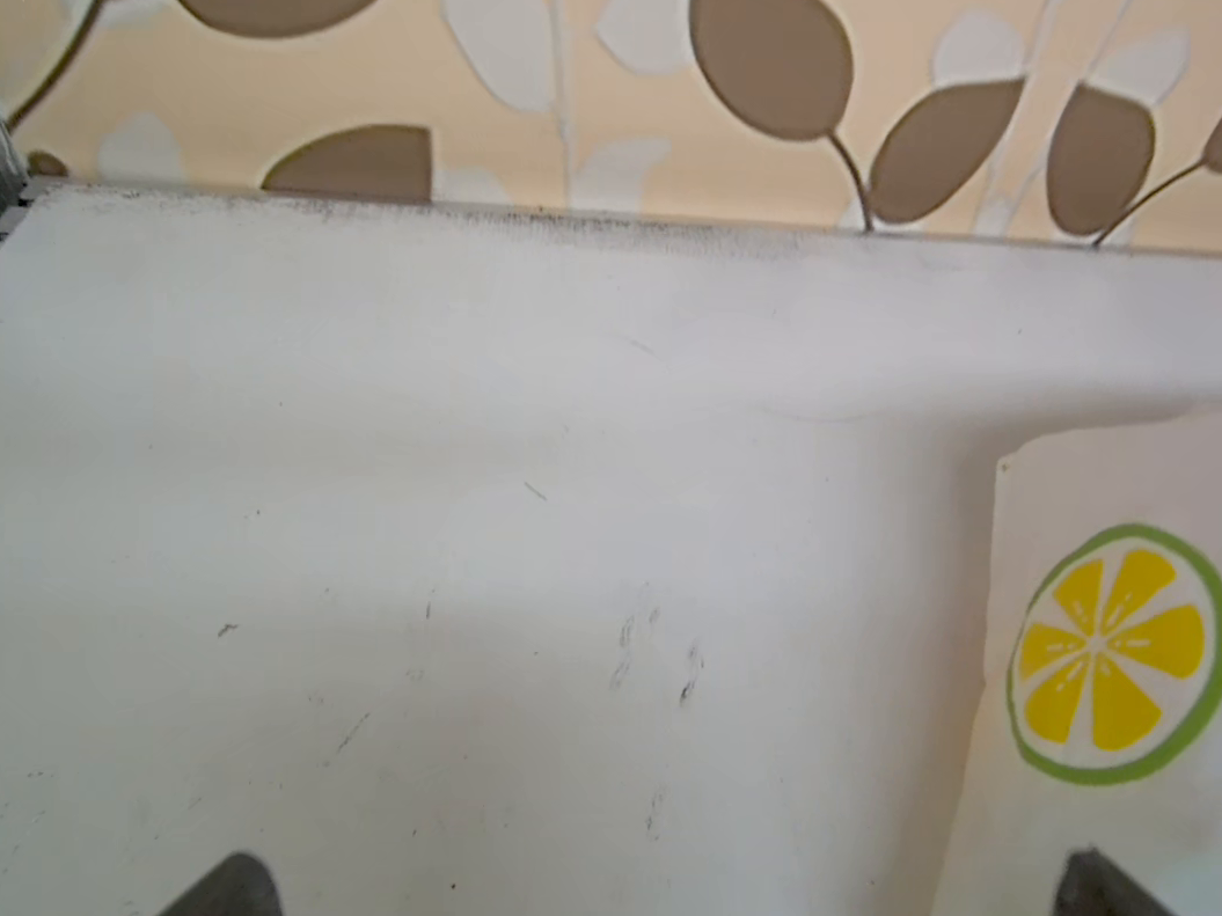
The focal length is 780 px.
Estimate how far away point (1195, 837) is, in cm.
16.6
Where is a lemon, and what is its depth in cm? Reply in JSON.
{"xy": [1124, 652], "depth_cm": 19.6}
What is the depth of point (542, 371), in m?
0.366
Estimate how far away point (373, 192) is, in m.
0.467
